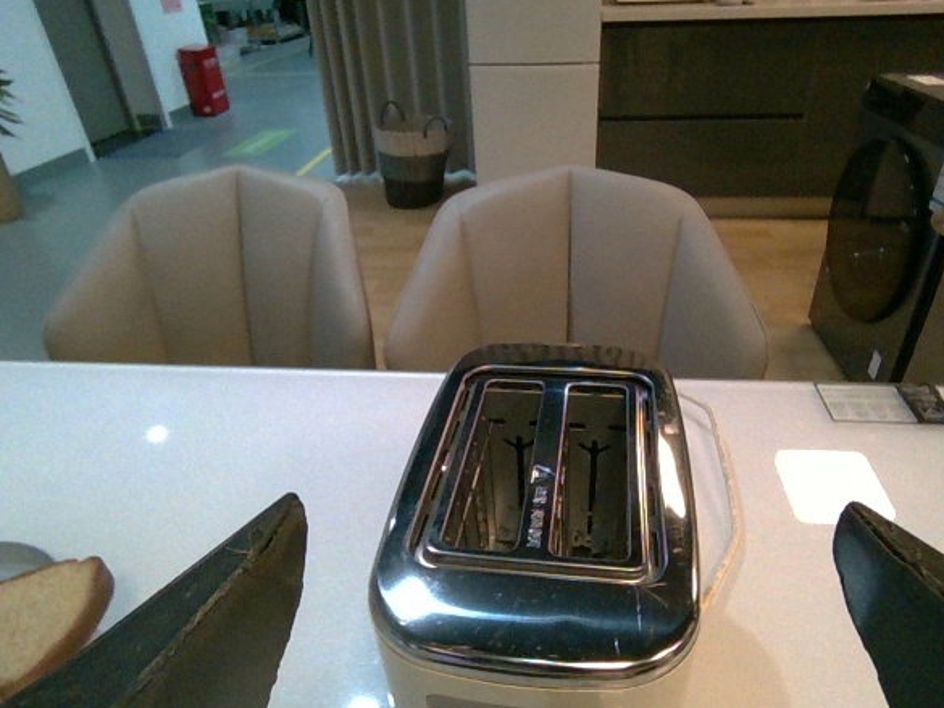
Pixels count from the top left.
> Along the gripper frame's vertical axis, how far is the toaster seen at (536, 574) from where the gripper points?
Go 0.155 meters down.
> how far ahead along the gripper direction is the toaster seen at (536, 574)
Around 0.132 meters forward.
